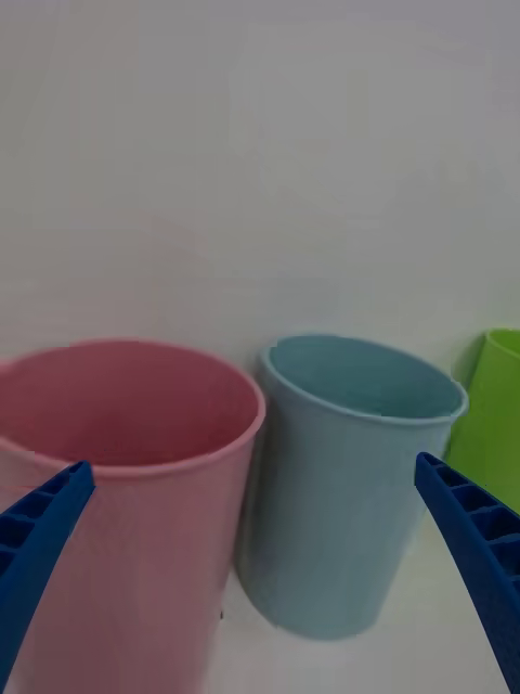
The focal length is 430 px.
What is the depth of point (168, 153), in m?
0.30
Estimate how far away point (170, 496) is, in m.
0.21
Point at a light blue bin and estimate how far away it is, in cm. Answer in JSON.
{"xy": [351, 478], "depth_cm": 29.9}
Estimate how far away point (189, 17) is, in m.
0.28
